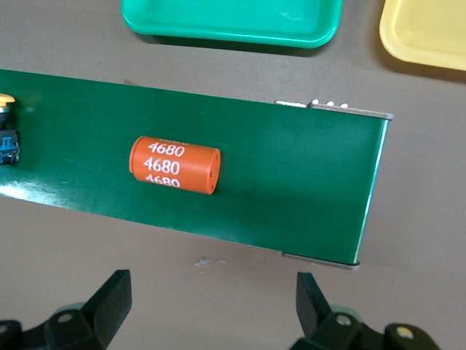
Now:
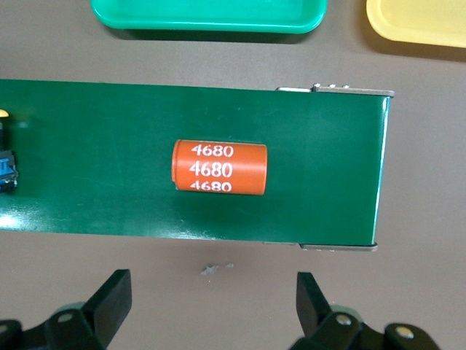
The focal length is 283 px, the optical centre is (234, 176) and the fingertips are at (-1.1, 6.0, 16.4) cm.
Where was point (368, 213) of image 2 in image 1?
[352, 232]
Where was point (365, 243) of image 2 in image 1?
[347, 261]
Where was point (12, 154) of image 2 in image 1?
[16, 134]
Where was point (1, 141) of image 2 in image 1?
[7, 122]
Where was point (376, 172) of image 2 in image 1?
[365, 192]
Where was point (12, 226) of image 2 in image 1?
[10, 193]
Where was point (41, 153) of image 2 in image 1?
[39, 135]
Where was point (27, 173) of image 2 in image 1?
[27, 151]
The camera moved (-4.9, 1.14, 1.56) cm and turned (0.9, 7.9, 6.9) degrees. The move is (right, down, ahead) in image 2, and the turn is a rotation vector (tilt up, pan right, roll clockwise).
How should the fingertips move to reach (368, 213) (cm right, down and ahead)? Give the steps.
Same point in image 1: (352, 232)
Lens distortion: small
With the camera's turn undone = (352, 232) rotated by (-0.9, -7.9, -6.9) degrees = (315, 222)
Disparity in x = 315 − 368 = -53 px
Pixels from centre = 315 − 234 = 81 px
Depth = (focal length × move right − pixels from centre × move ahead) / disparity = (283 × (-4.9) − 81 × 1.56) / (-53) = (-1386.7 − 126.36) / (-53) = -1513.06 / (-53) = 28.5 cm
Right of the camera = (x − centre x) × depth / focal length = (368 − 234) × 28.5 / 283 = 13.5 cm
Down from the camera = (y − centre y) × depth / focal length = (213 − 176) × 28.5 / 283 = 3.7 cm
Offset = (right, down, depth) − fingertips = (13.5, 3.7, 28.5) − (-1.1, 6.0, 16.4) = (14.6, -2.3, 12.1) cm
Would the fingertips close on that exact spot? no
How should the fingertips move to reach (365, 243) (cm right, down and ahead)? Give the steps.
Same point in image 1: (347, 261)
Lens distortion: small
With the camera's turn undone = (347, 261) rotated by (-0.9, -7.9, -6.9) degrees = (313, 251)
Disparity in x = 313 − 365 = -52 px
Pixels from centre = 313 − 234 = 79 px
Depth = (focal length × move right − pixels from centre × move ahead) / disparity = (283 × (-4.9) − 79 × 1.56) / (-52) = (-1386.7 − 123.24) / (-52) = -1509.94 / (-52) = 29.0 cm
Right of the camera ≈ 13.6 cm
Down from the camera ≈ 6.9 cm
Offset = (right, down, depth) − fingertips = (13.6, 6.9, 29.0) − (-1.1, 6.0, 16.4) = (14.7, 0.9, 12.6) cm
Would the fingertips close on that exact spot? no
